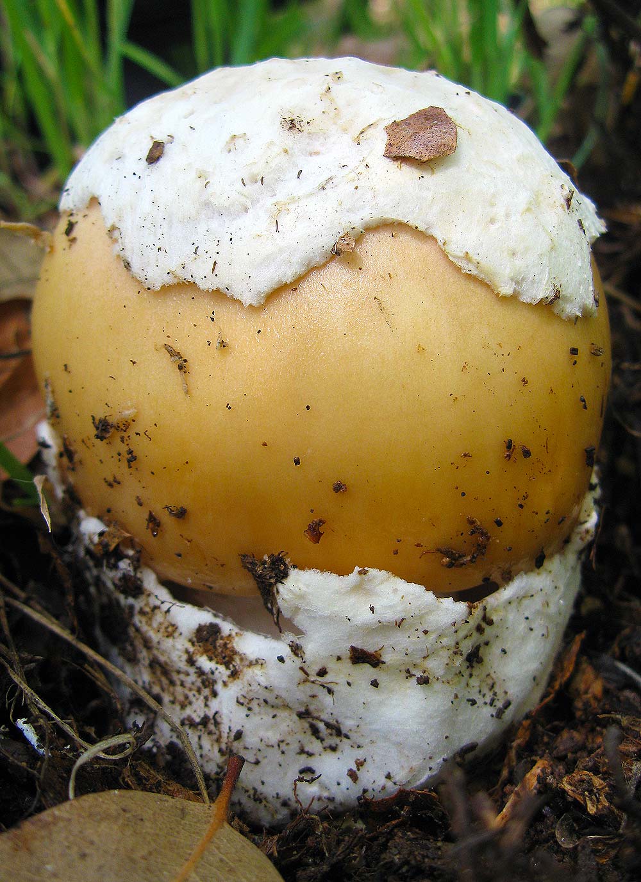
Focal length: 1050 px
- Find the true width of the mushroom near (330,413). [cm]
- 7.0 cm.
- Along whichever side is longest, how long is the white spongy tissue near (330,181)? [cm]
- 6.4 cm.
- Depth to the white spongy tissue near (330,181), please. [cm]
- 12.7 cm.
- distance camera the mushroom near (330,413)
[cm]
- 12.4 cm.
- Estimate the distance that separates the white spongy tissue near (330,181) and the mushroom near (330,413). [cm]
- 2.8 cm.
